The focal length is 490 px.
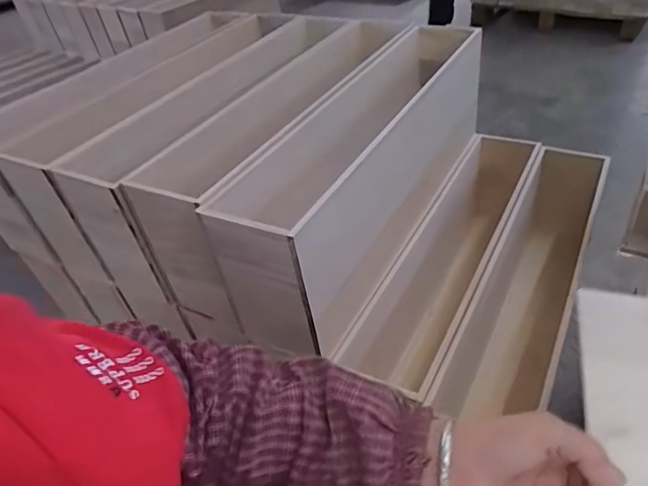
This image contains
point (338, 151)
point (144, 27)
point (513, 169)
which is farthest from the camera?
point (144, 27)

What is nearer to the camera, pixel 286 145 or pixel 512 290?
pixel 286 145

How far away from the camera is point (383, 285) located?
0.668 m

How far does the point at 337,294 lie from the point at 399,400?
0.762 ft

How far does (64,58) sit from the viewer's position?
2.325 meters

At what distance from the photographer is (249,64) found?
0.846 meters

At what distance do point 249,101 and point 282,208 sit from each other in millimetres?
162

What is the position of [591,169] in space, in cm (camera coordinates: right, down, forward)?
(48.8, -13.5, 85.5)

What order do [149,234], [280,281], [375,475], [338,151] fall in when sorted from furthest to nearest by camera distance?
1. [338,151]
2. [149,234]
3. [280,281]
4. [375,475]

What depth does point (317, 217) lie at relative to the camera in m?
0.487

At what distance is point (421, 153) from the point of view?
0.683m

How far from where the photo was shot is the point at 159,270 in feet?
2.117

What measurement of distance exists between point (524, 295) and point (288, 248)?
573 millimetres

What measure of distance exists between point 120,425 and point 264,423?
0.376 feet

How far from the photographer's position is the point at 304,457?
1.070ft

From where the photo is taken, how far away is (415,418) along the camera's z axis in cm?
33.1

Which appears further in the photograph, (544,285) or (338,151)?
(544,285)

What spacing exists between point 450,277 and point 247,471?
66.2 centimetres

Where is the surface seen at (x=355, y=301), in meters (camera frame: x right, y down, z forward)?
(0.040, 0.072, 0.601)

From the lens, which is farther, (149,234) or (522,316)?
(522,316)

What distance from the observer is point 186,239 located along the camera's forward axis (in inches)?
22.12

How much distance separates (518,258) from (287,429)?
671mm

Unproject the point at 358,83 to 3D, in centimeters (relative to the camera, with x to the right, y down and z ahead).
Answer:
(5.1, -23.0, 70.7)
